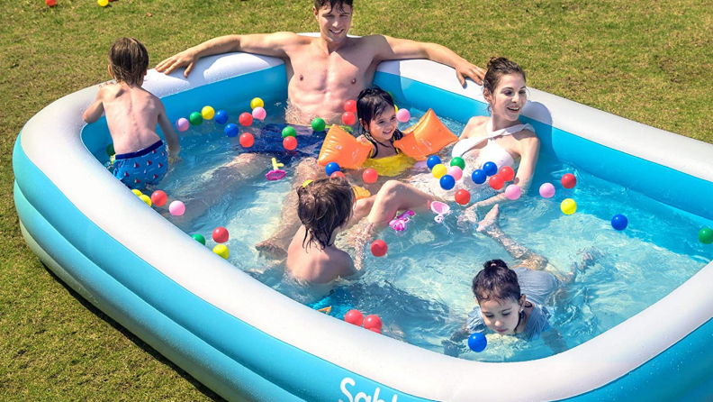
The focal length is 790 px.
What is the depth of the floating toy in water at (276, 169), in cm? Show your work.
Endpoints: (274, 157), (274, 180)
Actual size ≈ 13.8 cm
Apparent size = 180 − 157 = 23 px
Depth = focal length × actual size / apparent size = 790 × 13.8 / 23 = 474.0 cm
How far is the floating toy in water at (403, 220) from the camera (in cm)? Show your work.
Endpoints: (393, 229), (414, 212)
Actual size ≈ 14.0 cm
Apparent size = √((414 − 393)² + (229 − 212)²) = 27 px
Depth = focal length × actual size / apparent size = 790 × 14.0 / 27 = 409.6 cm
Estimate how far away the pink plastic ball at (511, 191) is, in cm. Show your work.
Endpoints: (502, 193), (521, 193)
Actual size ≈ 9.9 cm
Apparent size = 521 − 502 = 19 px
Depth = focal length × actual size / apparent size = 790 × 9.9 / 19 = 411.6 cm
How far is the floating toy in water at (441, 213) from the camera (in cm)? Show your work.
Endpoints: (438, 201), (438, 223)
Actual size ≈ 11.6 cm
Apparent size = 223 − 201 = 22 px
Depth = focal length × actual size / apparent size = 790 × 11.6 / 22 = 416.5 cm
